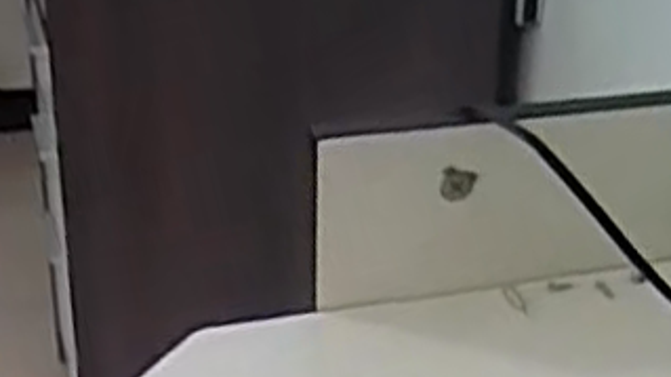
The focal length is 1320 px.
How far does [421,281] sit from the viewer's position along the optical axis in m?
0.66

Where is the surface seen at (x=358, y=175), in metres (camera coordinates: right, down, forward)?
(0.011, -0.006, 0.626)

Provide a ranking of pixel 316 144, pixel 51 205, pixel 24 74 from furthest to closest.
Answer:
pixel 24 74 → pixel 51 205 → pixel 316 144

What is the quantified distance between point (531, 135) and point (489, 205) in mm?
40

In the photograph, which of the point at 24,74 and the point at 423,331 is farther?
the point at 24,74

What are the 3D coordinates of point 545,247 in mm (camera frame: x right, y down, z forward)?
(106, 30, 664)

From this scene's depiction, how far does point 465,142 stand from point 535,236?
0.07m

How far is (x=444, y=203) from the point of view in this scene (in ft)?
2.12

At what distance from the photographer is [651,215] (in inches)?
27.42

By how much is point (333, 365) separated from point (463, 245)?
0.288 feet

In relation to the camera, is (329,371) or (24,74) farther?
(24,74)

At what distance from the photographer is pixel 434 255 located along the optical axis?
65.6 cm

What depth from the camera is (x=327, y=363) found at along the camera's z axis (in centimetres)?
65.2

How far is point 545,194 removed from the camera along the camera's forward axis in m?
0.66

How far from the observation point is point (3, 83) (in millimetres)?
2616

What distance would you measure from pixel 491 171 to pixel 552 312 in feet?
0.28

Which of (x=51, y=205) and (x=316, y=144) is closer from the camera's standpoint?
(x=316, y=144)

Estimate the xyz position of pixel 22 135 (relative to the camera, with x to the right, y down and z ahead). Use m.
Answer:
(-0.572, -0.096, 2.436)

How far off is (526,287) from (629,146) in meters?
0.09

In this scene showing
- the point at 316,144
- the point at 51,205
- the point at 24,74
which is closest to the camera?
the point at 316,144

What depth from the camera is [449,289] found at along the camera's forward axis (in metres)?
0.66

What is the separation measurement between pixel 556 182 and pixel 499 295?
0.06 metres

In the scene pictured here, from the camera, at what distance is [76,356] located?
183.7 cm
